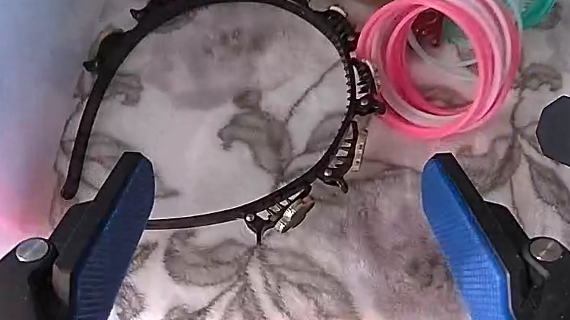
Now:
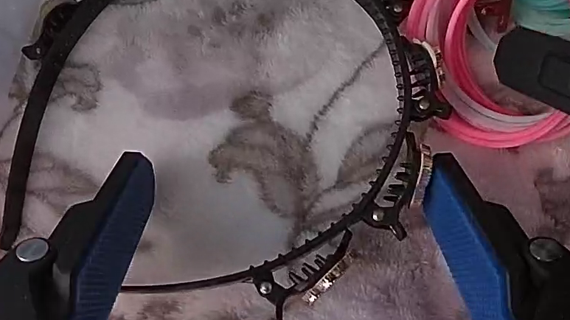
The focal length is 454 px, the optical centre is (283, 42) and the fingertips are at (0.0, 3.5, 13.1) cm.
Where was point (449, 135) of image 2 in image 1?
[388, 125]
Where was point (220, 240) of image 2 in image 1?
[224, 188]
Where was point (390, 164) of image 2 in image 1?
[338, 141]
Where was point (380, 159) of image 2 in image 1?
[332, 137]
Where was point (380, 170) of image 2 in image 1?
[331, 145]
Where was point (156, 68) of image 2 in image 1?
[181, 75]
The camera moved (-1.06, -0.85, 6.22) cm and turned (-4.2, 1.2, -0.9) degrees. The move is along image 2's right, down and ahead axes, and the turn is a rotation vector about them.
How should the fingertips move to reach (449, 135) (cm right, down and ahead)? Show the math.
In image 1: (388, 125)
Lens distortion: too large to triangulate
Estimated depth ≈ 13.4 cm
Right of the camera ≈ 5.2 cm
Down from the camera ≈ 3.0 cm
From the fingertips = (right, down, depth) − fingertips = (5.2, 3.0, 13.4) − (0.0, 3.5, 13.1) = (5.2, -0.5, 0.3) cm
Between the fingers? no
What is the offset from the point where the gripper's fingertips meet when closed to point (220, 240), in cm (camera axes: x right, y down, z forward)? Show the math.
In image 1: (224, 188)
Lens distortion: large, but it has little effect on this depth
Without the rotation = (224, 188) rotated by (4.2, -1.2, 0.9) degrees = (214, 151)
Disparity in y = 151 − 240 = -89 px
Pixels from centre = 151 − 42 = 109 px
Depth = (focal length × move down − pixels from centre × move ahead) ÷ disparity = (454 × (-0.85) − 109 × 6.22) ÷ (-89) = (-385.9 − 677.98) ÷ (-89) = -1063.88 ÷ (-89) = 12.0 cm
Right of the camera ≈ -1.8 cm
Down from the camera ≈ 5.6 cm
From the fingertips = (right, down, depth) − fingertips = (-1.8, 5.6, 12.0) − (0.0, 3.5, 13.1) = (-1.8, 2.1, -1.1) cm
Between the fingers? maybe
